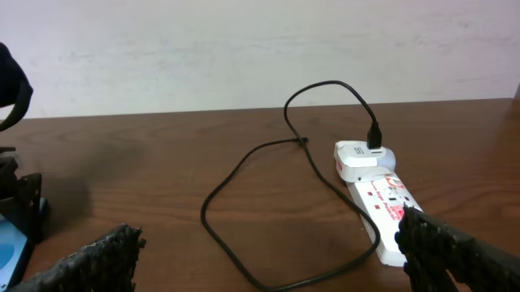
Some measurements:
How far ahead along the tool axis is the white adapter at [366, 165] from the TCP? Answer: About 21.3 cm, forward only.
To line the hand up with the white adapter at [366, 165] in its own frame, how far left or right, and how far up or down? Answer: It's 13.2 cm right and 8.7 cm down in the gripper's frame.
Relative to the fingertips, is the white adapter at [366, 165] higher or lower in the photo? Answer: The white adapter at [366, 165] is higher in the photo.
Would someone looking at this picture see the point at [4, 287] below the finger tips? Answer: Yes.
